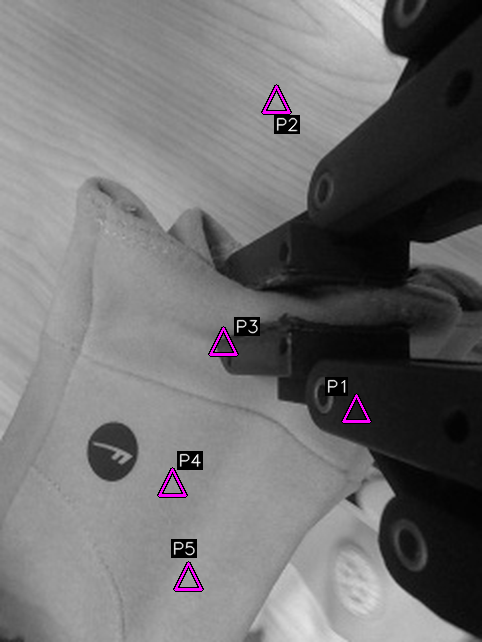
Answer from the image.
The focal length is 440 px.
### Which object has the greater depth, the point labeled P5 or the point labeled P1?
The point labeled P5.

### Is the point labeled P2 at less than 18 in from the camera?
Yes.

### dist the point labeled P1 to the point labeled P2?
7.5 in.

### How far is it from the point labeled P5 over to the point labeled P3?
3.1 in.

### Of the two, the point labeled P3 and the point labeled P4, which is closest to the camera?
The point labeled P3.

